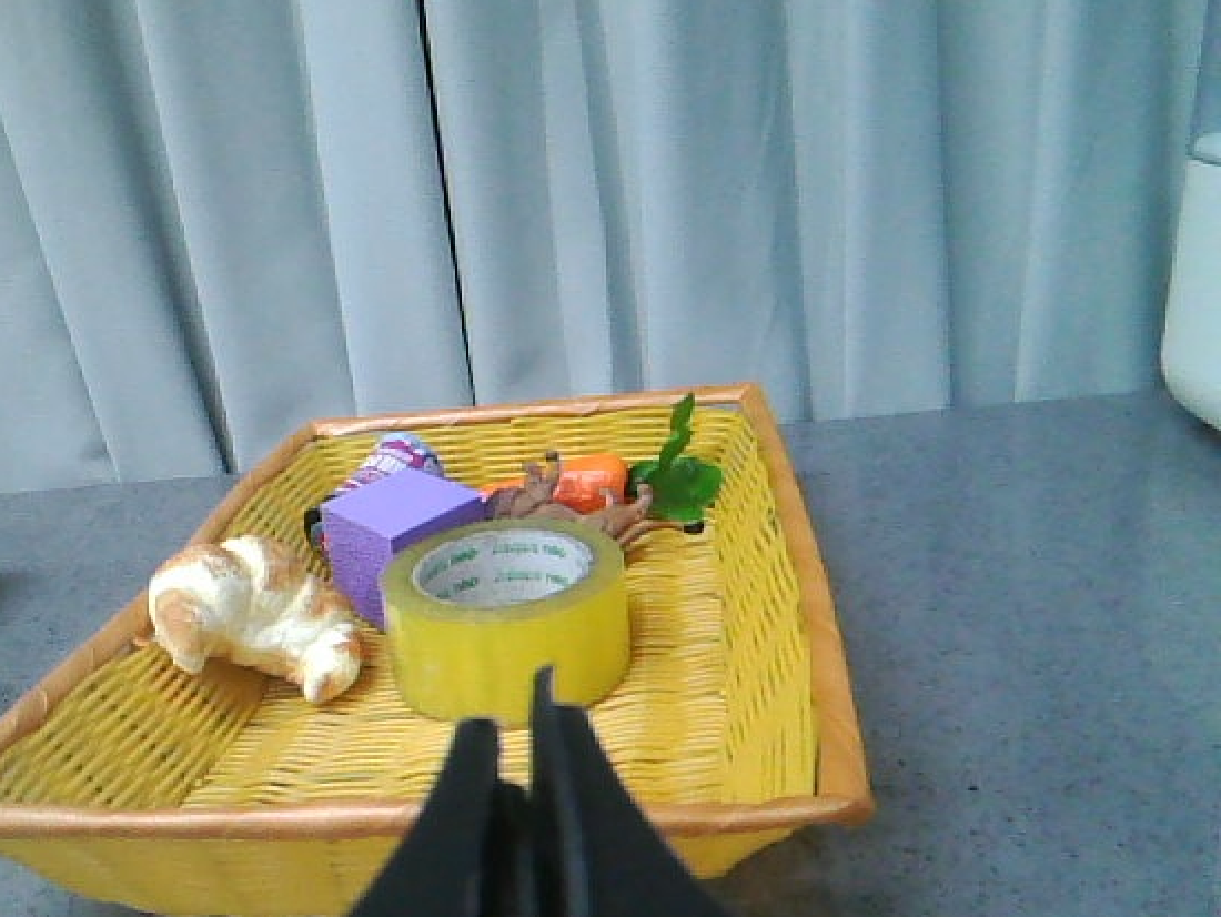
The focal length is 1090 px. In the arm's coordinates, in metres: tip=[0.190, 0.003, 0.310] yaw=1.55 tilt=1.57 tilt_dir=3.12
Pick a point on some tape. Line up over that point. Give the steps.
Tape: at (507, 616)
Going straight down, the gripper lands: below the picture
Gap right in the picture ≈ -0.023 m
Gap up in the picture ≈ 0.304 m
Picture right, in the arm's axes = (cos(yaw), sin(yaw)) = (cos(1.55), sin(1.55)) = (0.021, 1.000)
Picture up, in the arm's axes = (-sin(yaw), cos(yaw)) = (-1.000, 0.021)
Move = gap right × picture right + gap up × picture up = -0.023 × (0.021, 1.000) + 0.304 × (-1.000, 0.021) = (-0.304, -0.017) m
New position = tip + move = (0.190, 0.003) + (-0.304, -0.017) = (-0.114, -0.014) m
Length of the move = √((-0.304)² + (-0.017)²) = 0.304 m
Lined up before moving (within 0.02 m)? 0.304 ≥ 0.02, so no
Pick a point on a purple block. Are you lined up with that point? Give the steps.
Purple block: at (396, 531)
Going straight down, the gripper lands: below the picture
Gap right in the picture ≈ -0.075 m
Gap up in the picture ≈ 0.383 m
Picture right, in the arm's axes = (cos(yaw), sin(yaw)) = (cos(1.55), sin(1.55)) = (0.021, 1.000)
Picture up, in the arm's axes = (-sin(yaw), cos(yaw)) = (-1.000, 0.021)
Move = gap right × picture right + gap up × picture up = -0.075 × (0.021, 1.000) + 0.383 × (-1.000, 0.021) = (-0.385, -0.067) m
New position = tip + move = (0.190, 0.003) + (-0.385, -0.067) = (-0.195, -0.064) m
Length of the move = √((-0.385)² + (-0.067)²) = 0.391 m
Lined up (within 0.02 m)? 0.391 ≥ 0.02, so no
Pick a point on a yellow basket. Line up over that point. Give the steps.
Yellow basket: at (778, 569)
Going straight down, the gripper lands: below the picture
Gap right in the picture ≈ 0.088 m
Gap up in the picture ≈ 0.308 m
Picture right, in the arm's axes = (cos(yaw), sin(yaw)) = (cos(1.55), sin(1.55)) = (0.021, 1.000)
Picture up, in the arm's axes = (-sin(yaw), cos(yaw)) = (-1.000, 0.021)
Move = gap right × picture right + gap up × picture up = 0.088 × (0.021, 1.000) + 0.308 × (-1.000, 0.021) = (-0.306, 0.094) m
New position = tip + move = (0.190, 0.003) + (-0.306, 0.094) = (-0.116, 0.097) m
Length of the move = √((-0.306)² + 0.094²) = 0.320 m
Lined up before moving (within 0.02 m)? 0.320 ≥ 0.02, so no
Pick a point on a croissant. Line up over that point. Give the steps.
Croissant: at (256, 616)
Going straight down, the gripper lands: below the picture
Gap right in the picture ≈ -0.137 m
Gap up in the picture ≈ 0.339 m
Picture right, in the arm's axes = (cos(yaw), sin(yaw)) = (cos(1.55), sin(1.55)) = (0.021, 1.000)
Picture up, in the arm's axes = (-sin(yaw), cos(yaw)) = (-1.000, 0.021)
Move = gap right × picture right + gap up × picture up = -0.137 × (0.021, 1.000) + 0.339 × (-1.000, 0.021) = (-0.342, -0.130) m
New position = tip + move = (0.190, 0.003) + (-0.342, -0.130) = (-0.152, -0.127) m
Length of the move = √((-0.342)² + (-0.130)²) = 0.366 m
Lined up before moving (within 0.02 m)? 0.366 ≥ 0.02, so no
